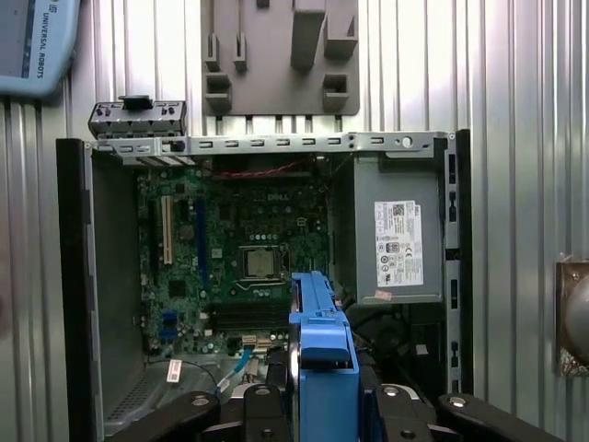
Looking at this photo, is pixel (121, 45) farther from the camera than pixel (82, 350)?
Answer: Yes.
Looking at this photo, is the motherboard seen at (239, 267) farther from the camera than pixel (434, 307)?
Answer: Yes.
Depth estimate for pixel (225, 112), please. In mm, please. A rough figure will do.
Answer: 480mm.
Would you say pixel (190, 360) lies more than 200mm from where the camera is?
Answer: Yes.
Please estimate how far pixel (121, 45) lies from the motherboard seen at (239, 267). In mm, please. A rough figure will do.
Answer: 334mm.
